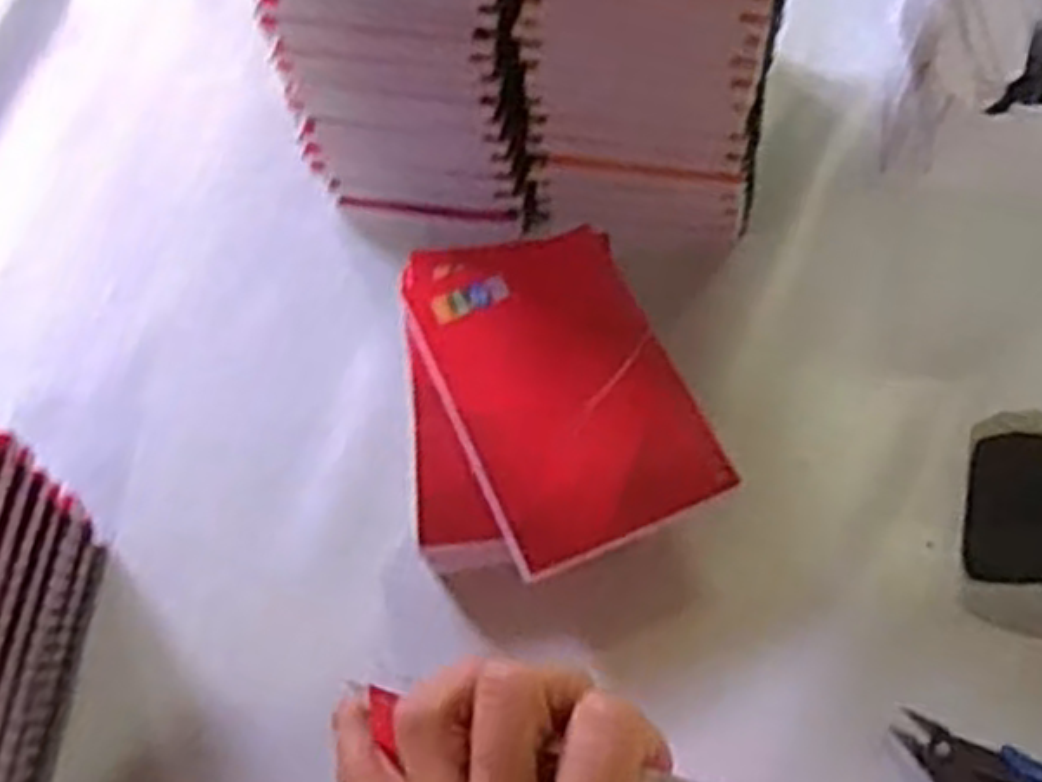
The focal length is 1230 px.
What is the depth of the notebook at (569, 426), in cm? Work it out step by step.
Opposite edges: (569, 233), (569, 569)
Actual size ~ 12.6 cm
Apparent size = 569 - 233 = 336 px
Depth = focal length * actual size / apparent size = 1230 * 12.6 / 336 = 46.1 cm
